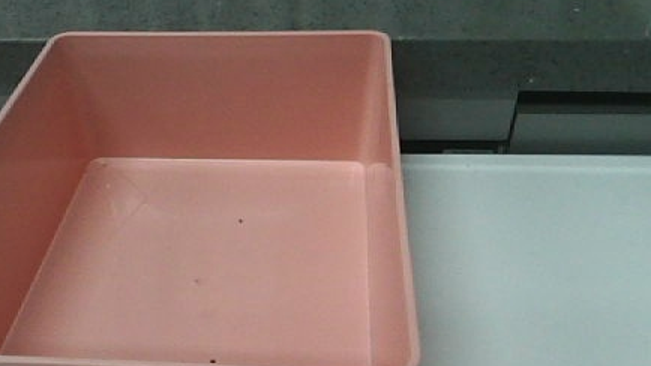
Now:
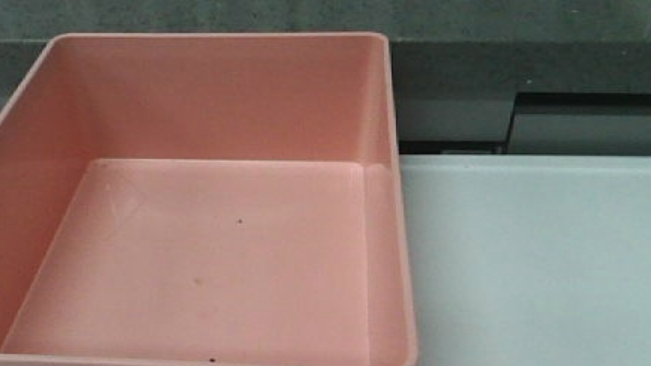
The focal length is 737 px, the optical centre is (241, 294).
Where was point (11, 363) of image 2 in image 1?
[10, 365]
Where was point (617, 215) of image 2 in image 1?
[619, 214]
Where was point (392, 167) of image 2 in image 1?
[393, 166]
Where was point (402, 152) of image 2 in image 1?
[404, 151]
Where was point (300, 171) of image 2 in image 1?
[301, 171]
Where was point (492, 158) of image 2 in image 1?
[494, 157]
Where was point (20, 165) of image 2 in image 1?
[19, 165]
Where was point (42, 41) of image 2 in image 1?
[42, 40]
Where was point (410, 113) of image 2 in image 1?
[411, 112]
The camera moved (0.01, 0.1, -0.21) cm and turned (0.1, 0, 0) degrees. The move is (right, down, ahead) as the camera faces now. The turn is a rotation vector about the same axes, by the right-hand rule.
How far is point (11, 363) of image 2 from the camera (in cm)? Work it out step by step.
In image 1: (10, 365)
Lens distortion: small
Corrected for the turn = (10, 365) rotated by (-0.1, 0, 0) degrees = (10, 366)
Disparity in y = 366 - 363 = 3 px, too small to triangulate
Depth by eye ≈ 30.1 cm
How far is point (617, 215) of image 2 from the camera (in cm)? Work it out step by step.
In image 1: (619, 214)
Lens distortion: small
Corrected for the turn = (619, 214) rotated by (-0.1, 0, 0) degrees = (619, 215)
Disparity in x = 619 - 617 = 2 px, too small to triangulate
Depth by eye ≈ 51.5 cm
